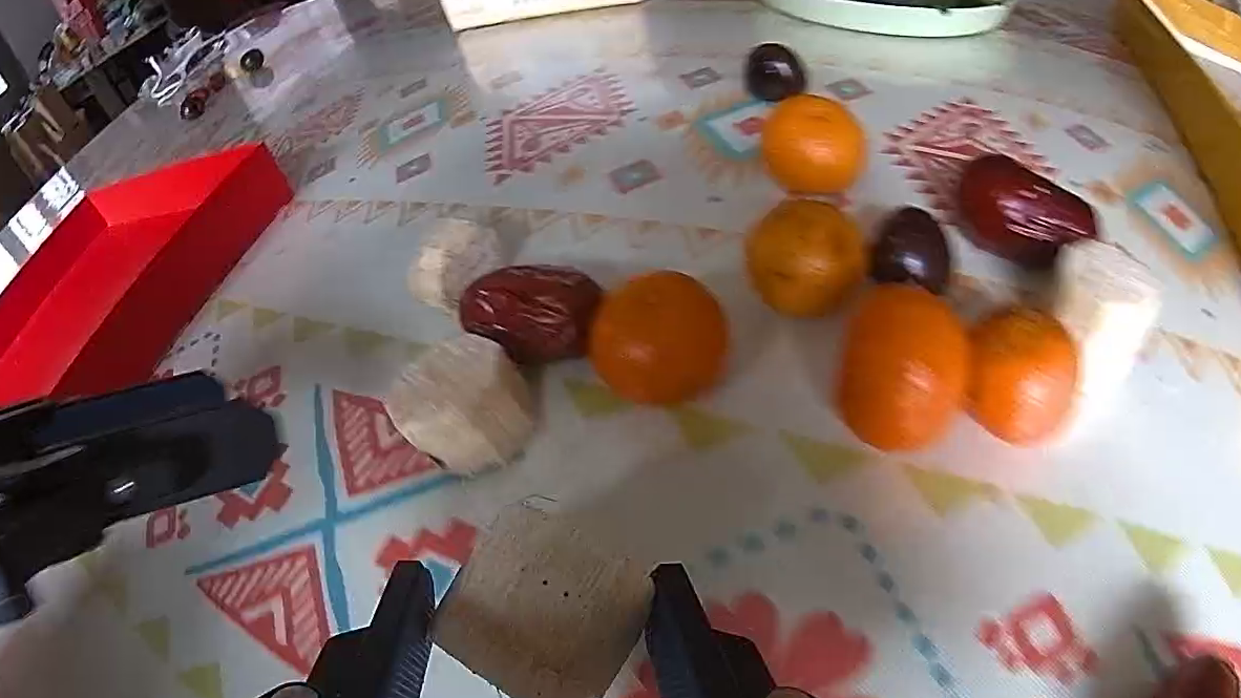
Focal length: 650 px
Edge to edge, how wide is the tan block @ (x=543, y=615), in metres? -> 0.033 m, roughly.
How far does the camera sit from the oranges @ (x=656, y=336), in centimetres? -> Around 14.5 cm.
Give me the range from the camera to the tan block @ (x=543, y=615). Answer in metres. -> Close to 0.107 m.
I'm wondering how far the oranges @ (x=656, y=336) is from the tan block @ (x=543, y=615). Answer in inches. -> Looks like 2.8 in.
